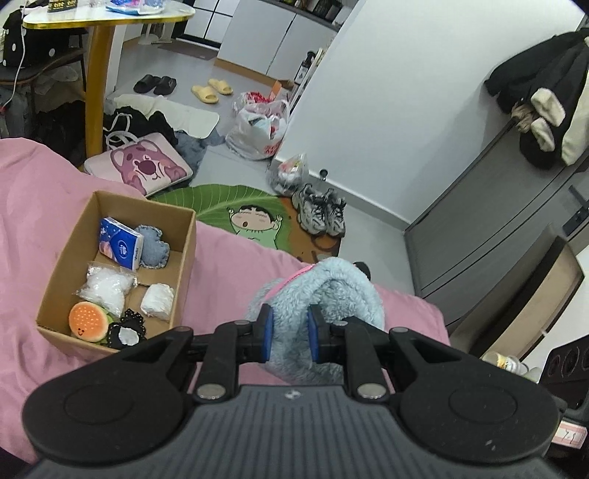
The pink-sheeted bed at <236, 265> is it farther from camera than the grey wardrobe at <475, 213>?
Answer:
No
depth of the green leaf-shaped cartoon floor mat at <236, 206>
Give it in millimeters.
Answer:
1144
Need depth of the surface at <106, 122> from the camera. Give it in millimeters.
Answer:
903
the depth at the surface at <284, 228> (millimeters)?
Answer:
1189
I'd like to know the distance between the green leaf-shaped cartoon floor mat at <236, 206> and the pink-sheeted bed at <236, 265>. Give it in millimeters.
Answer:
749
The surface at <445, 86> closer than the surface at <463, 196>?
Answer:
Yes
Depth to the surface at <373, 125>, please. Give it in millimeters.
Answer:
1174
